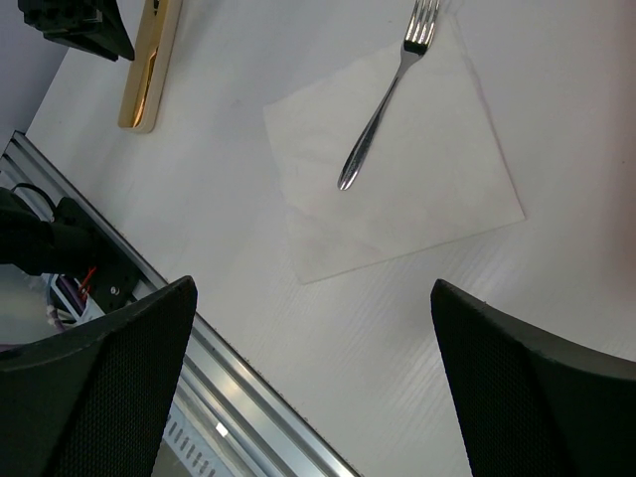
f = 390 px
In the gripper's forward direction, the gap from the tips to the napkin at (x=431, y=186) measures 16 cm.
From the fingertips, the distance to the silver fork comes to 30 cm.
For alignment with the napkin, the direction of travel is right.
